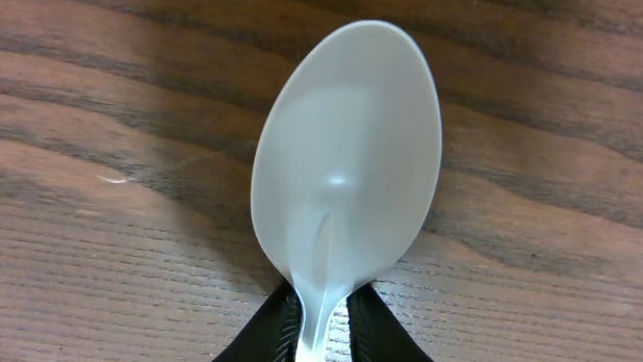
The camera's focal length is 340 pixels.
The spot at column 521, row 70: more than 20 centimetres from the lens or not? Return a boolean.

False

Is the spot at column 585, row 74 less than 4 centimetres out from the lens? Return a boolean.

False

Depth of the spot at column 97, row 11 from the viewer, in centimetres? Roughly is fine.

7 centimetres.

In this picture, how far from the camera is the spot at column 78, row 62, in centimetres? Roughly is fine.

7 centimetres.

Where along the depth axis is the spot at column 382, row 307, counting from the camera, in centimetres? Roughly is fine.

7 centimetres.

